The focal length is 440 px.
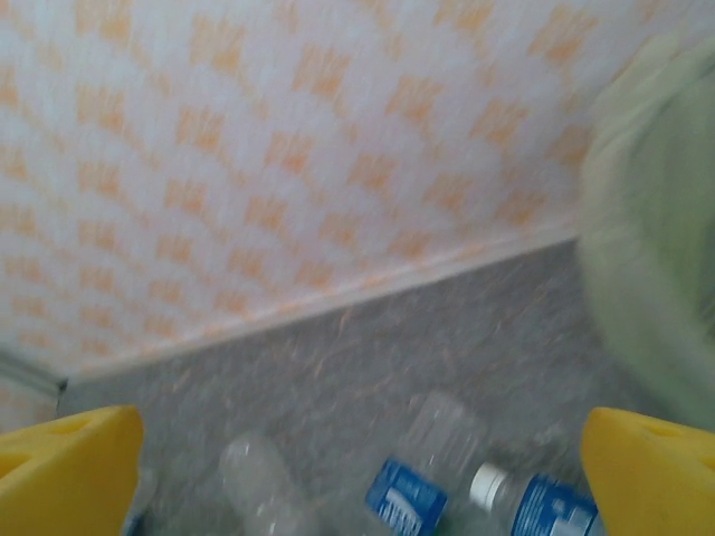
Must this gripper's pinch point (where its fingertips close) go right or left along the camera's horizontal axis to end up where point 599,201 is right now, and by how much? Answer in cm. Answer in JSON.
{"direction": "right", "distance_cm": 10.0}

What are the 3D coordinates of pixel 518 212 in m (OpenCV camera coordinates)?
(0.195, -0.064, 0.542)

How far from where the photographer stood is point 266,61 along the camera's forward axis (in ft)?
1.320

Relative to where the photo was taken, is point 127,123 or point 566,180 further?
point 566,180

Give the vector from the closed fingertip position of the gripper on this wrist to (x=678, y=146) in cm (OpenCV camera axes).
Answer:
(16.2, -9.6, 12.9)

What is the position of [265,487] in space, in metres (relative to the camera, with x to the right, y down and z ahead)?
(-0.094, 0.218, 0.424)

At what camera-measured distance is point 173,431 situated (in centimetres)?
59.4

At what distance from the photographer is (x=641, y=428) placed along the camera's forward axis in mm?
79

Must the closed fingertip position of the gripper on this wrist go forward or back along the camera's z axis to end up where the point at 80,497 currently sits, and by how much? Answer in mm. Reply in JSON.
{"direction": "back", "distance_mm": 19}

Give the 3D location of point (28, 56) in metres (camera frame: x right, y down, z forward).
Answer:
(-0.303, -0.189, 0.394)

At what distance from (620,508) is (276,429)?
495 mm

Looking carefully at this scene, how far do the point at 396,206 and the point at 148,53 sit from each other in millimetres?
299

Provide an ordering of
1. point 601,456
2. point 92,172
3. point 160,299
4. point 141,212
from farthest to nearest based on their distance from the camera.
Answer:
point 160,299, point 141,212, point 92,172, point 601,456

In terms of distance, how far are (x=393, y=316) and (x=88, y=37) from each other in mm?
428

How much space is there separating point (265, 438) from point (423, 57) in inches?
16.77

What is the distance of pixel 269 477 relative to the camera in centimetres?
43.2

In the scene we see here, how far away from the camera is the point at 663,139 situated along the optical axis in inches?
8.39

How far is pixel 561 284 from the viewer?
489 mm

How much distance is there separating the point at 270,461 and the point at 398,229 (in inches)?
12.06

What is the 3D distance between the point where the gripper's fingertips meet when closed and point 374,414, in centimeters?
41.5

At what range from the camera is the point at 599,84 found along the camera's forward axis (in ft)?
1.393

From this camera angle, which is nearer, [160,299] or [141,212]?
[141,212]

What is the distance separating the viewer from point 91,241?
0.564 metres

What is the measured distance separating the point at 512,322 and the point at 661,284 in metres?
0.336

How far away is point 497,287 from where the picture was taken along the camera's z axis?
521mm

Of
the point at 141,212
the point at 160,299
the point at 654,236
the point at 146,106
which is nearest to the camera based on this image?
the point at 654,236

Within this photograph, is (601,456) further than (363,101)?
No
